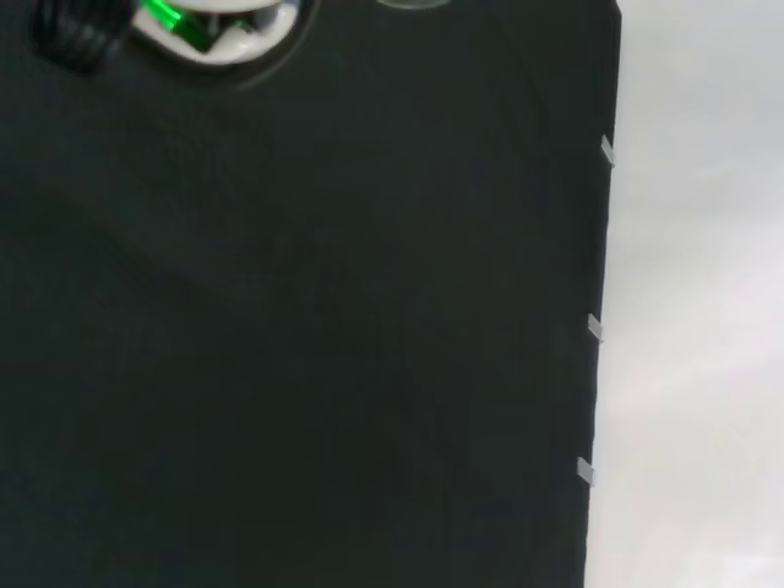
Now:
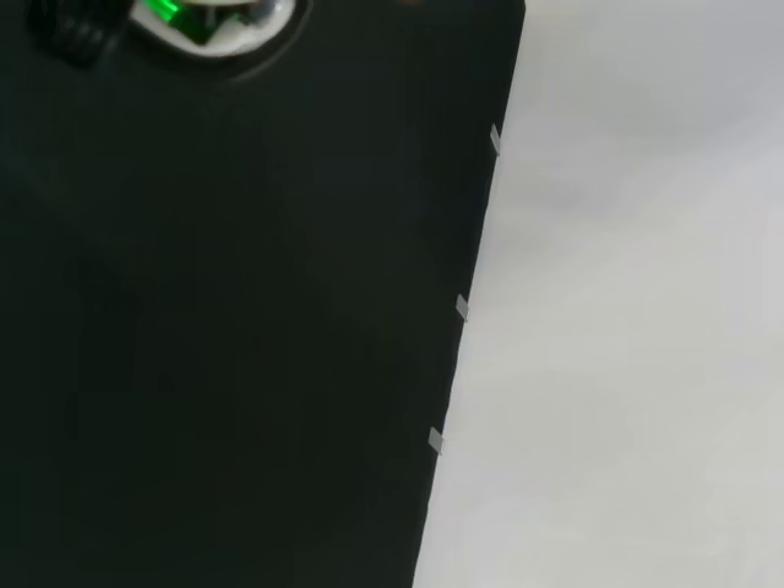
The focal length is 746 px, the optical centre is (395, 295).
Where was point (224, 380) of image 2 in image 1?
[353, 419]
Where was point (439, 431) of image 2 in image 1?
[587, 461]
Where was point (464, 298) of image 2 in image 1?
[596, 317]
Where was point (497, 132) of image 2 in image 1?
[609, 143]
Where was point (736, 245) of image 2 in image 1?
out of view
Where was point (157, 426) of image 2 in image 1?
[292, 470]
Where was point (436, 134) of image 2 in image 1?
[542, 153]
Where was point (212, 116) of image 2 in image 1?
[312, 160]
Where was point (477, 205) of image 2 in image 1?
[596, 220]
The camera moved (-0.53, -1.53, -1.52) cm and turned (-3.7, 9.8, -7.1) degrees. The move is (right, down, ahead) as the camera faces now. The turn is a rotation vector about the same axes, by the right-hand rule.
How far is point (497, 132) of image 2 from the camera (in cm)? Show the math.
In image 1: (609, 143)
Lens distortion: small
Without the rotation = (609, 143) rotated by (3.7, -9.8, 7.1) degrees = (498, 118)
Disparity in y = 118 − 132 = -14 px
Pixels from centre = 118 − 295 = -177 px
Depth = (focal length × move down − pixels from centre × move ahead) / disparity = (746 × (-1.53) − (-177) × (-1.52)) / (-14) = (-1141.38 − 269.04) / (-14) = -1410.42 / (-14) = 100.7 cm
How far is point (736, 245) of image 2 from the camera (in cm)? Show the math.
In image 1: out of view, so can't triangulate
Depth ≈ 84.4 cm
